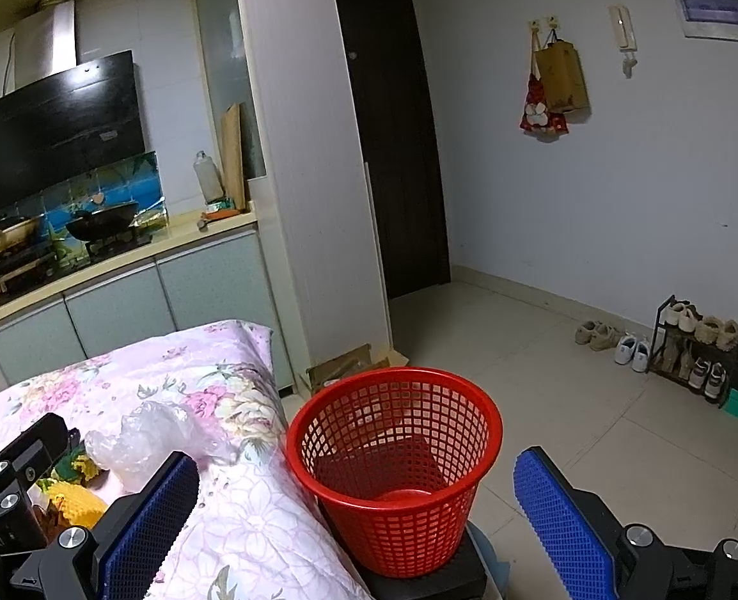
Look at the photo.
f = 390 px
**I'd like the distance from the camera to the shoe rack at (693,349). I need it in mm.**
1177 mm

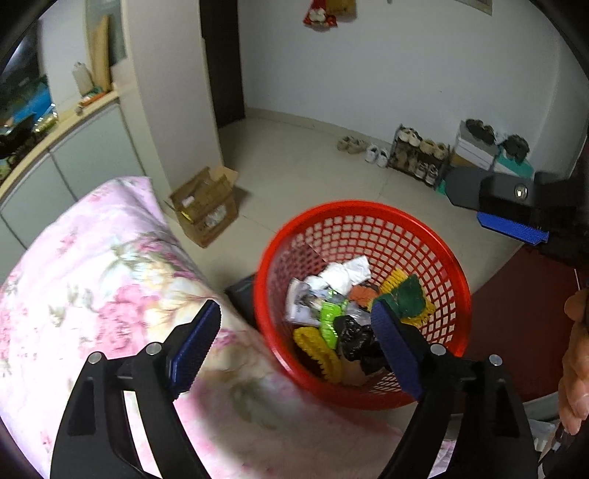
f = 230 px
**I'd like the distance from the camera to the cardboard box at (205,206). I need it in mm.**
929 mm

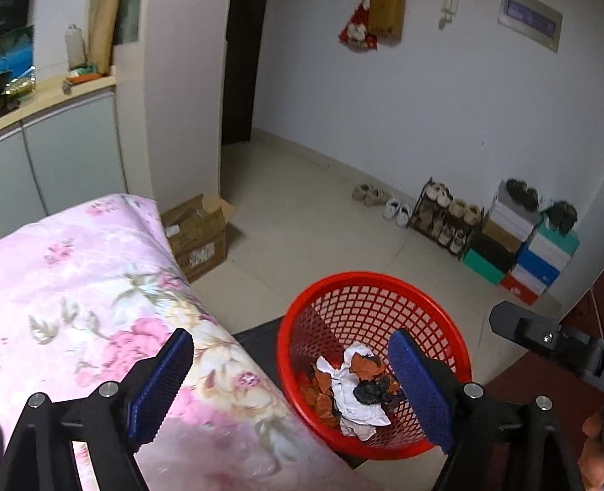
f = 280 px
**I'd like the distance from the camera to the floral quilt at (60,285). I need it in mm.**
206 mm

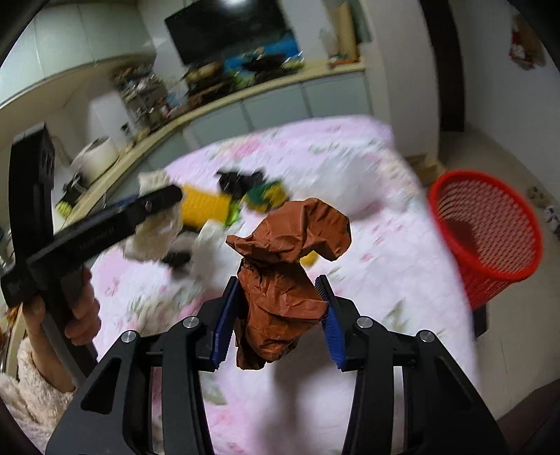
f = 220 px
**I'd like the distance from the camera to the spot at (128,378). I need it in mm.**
43 mm

